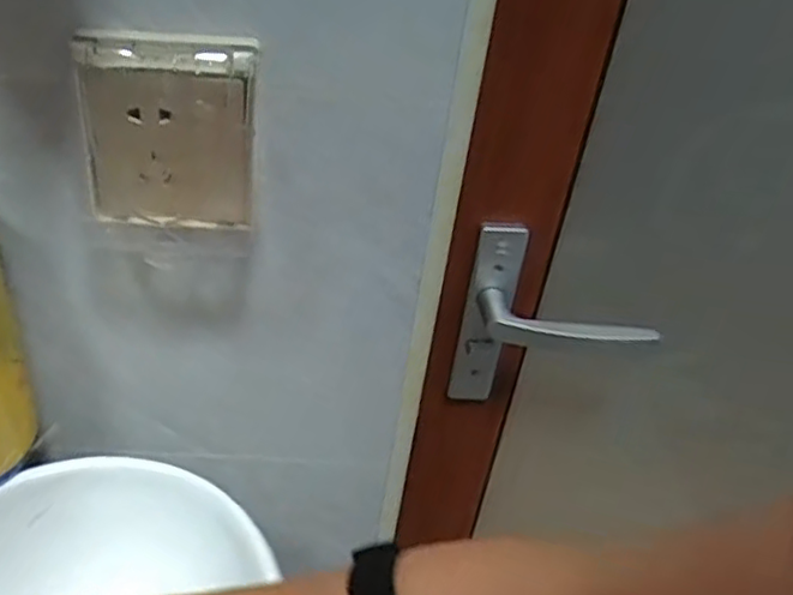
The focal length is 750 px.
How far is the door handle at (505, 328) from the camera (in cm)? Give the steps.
Edge pixels: (458, 334), (661, 334)
Real size ≈ 16.3 cm
Size in pixels = 661 - 458 = 203 px
Depth = focal length × real size / size in pixels = 750 × 16.3 / 203 = 60.2 cm
